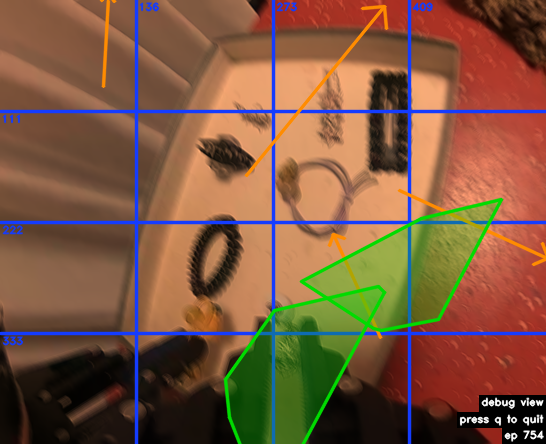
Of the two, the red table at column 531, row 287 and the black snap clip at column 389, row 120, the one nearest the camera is the red table.
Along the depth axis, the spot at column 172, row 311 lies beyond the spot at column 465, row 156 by 8 centimetres.
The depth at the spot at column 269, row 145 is 22 centimetres.
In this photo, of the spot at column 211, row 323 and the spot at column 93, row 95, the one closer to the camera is the spot at column 211, row 323.
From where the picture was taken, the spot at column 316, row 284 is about 18 centimetres away.
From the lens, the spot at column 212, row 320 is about 18 centimetres away.
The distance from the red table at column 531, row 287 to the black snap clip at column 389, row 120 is 14 centimetres.
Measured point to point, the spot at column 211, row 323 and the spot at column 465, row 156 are 20 centimetres apart.
